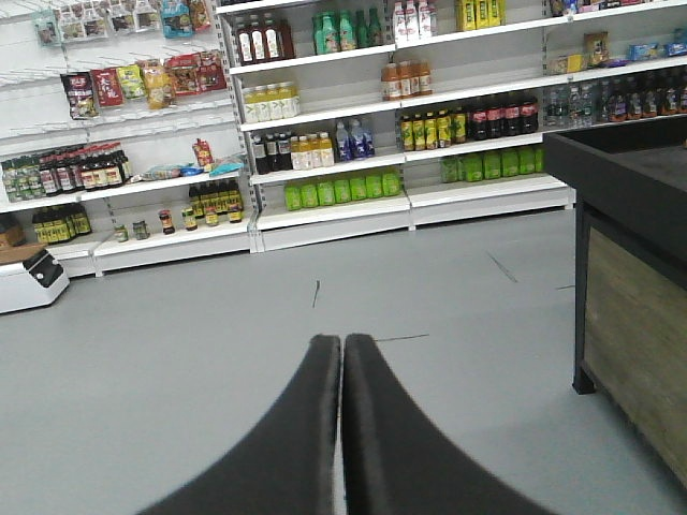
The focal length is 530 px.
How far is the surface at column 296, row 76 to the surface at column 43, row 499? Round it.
About 8 ft apart.

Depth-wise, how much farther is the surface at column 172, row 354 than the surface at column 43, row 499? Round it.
Roughly 2 ft.

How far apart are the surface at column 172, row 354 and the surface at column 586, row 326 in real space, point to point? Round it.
About 5 ft.

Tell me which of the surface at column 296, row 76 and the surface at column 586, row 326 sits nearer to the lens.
The surface at column 586, row 326, by the look of it.

